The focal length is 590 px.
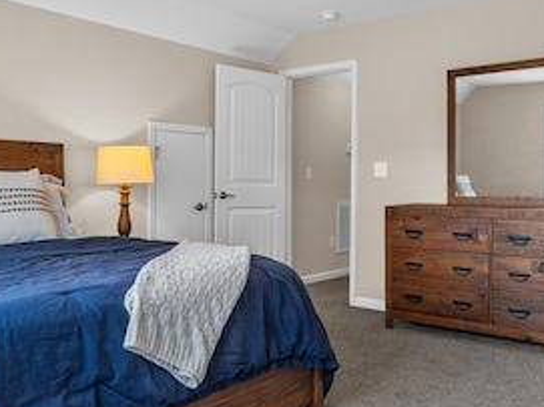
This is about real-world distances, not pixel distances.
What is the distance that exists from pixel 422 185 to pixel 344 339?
4.47ft

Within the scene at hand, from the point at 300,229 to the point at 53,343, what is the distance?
4.15m

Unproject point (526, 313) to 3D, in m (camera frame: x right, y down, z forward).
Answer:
(1.53, 0.66, 3.44)

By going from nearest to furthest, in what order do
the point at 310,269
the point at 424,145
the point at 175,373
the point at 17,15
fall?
the point at 175,373
the point at 17,15
the point at 424,145
the point at 310,269

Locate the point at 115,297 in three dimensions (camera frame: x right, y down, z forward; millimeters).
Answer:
(-465, 283, 1865)

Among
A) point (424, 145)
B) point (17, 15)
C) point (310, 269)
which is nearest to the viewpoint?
point (17, 15)

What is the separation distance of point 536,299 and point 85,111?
313 centimetres

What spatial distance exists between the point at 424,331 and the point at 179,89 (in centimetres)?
257

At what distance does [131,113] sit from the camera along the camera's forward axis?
436 cm

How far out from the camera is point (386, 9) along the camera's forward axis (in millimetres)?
4385

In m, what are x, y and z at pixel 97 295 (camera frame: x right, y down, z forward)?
(-0.51, 0.27, 1.84)

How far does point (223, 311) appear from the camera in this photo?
2.10m

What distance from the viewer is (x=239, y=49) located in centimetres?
502

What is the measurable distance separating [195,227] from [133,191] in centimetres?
62

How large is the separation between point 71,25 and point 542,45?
3135mm

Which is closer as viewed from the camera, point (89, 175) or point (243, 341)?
point (243, 341)

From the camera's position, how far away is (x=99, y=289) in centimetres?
187

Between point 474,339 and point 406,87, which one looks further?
point 406,87

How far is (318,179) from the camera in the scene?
5984mm

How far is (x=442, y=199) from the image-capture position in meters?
4.31

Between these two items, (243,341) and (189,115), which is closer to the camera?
(243,341)

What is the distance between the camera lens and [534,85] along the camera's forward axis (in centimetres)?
379

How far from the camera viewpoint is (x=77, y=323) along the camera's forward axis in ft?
5.73
